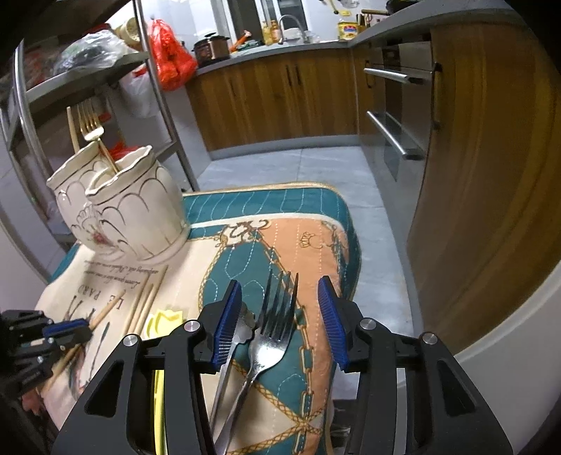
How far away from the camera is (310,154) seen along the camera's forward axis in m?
1.447

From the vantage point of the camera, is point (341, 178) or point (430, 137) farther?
point (341, 178)

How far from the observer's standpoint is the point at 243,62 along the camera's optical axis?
3.624 feet

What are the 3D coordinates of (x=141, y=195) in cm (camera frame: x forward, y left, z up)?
(14.9, 11.4, 2.9)

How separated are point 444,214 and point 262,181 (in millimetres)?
1071

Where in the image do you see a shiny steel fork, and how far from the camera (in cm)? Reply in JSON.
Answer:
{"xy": [277, 315], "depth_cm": 13.3}

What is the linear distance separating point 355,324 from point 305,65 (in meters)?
1.505

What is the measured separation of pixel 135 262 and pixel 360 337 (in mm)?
231

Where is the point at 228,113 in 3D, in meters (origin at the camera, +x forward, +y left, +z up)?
(1.397, 0.390, 0.873)

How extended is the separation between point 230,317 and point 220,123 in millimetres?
1676

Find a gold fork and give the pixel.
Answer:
[91,126]

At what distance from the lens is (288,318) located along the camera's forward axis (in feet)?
0.427

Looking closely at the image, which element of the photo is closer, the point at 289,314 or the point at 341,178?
the point at 289,314

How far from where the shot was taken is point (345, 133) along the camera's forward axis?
139.7cm

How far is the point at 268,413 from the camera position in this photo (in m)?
0.087

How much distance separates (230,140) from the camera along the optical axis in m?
1.553

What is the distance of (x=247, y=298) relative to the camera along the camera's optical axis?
148 mm

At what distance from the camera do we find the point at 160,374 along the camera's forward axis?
105 mm

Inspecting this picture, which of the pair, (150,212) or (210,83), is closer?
(150,212)
